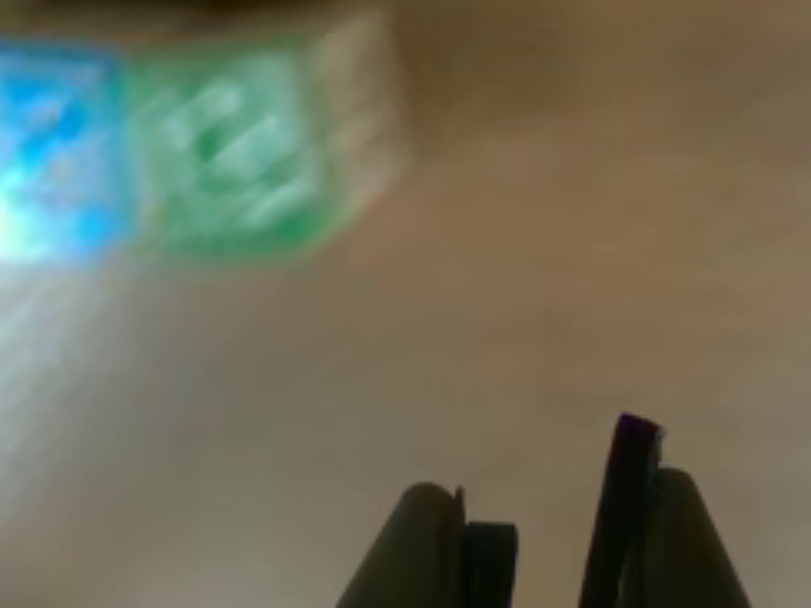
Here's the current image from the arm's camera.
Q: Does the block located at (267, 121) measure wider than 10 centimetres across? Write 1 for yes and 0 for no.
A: 0
